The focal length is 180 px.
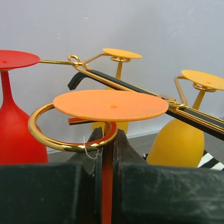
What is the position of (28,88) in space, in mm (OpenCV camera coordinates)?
(-188, -52, 410)

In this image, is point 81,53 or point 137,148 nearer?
point 81,53

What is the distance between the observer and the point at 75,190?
0.033 meters

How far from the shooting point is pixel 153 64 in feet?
1.719

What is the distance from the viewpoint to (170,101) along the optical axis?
17.9 cm

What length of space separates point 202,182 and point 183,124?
0.267m

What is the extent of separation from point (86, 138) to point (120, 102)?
0.440m

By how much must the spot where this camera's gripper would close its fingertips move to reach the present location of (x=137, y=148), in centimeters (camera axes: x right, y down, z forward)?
(7.8, 9.3, 39.6)

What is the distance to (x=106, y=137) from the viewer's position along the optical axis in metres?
0.108

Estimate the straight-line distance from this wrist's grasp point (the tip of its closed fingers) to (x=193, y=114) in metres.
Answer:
0.082

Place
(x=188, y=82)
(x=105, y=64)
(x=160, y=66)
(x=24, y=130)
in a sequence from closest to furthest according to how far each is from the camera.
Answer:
(x=24, y=130) < (x=105, y=64) < (x=160, y=66) < (x=188, y=82)

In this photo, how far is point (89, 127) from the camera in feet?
1.760

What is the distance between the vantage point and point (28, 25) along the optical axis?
13.86 inches

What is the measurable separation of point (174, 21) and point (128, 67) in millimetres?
172

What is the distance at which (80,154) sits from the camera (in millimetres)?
93

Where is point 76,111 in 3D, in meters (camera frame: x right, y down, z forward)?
(-0.020, 0.000, 0.102)

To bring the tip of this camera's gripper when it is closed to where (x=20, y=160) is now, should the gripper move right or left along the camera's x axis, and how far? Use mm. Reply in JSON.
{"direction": "left", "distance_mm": 105}

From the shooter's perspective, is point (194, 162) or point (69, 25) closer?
point (194, 162)

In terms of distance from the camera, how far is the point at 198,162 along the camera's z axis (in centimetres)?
29.4

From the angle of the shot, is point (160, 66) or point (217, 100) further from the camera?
point (217, 100)

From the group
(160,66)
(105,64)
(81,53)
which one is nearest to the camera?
(81,53)

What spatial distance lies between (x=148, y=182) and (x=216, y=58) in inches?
28.32

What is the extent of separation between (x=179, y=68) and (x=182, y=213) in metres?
0.601

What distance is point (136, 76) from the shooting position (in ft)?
1.708

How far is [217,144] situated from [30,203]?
708mm

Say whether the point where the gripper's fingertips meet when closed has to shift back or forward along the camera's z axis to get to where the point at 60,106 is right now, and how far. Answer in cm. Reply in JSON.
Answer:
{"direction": "back", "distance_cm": 4.2}

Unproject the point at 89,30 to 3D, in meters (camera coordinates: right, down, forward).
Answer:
(-0.050, -0.183, 0.407)
